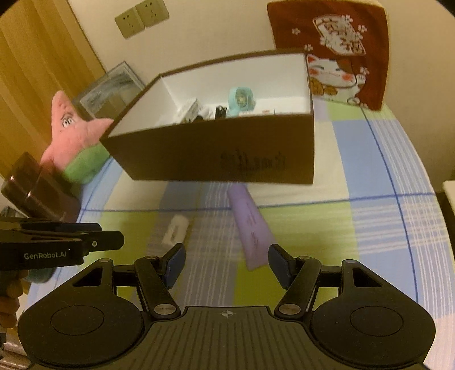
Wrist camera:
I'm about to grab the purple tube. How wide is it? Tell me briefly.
The estimated width of the purple tube is 35 mm.
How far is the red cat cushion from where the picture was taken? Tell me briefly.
The range from the camera to the red cat cushion is 252 mm.
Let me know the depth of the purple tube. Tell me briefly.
The distance from the camera to the purple tube is 252 mm.
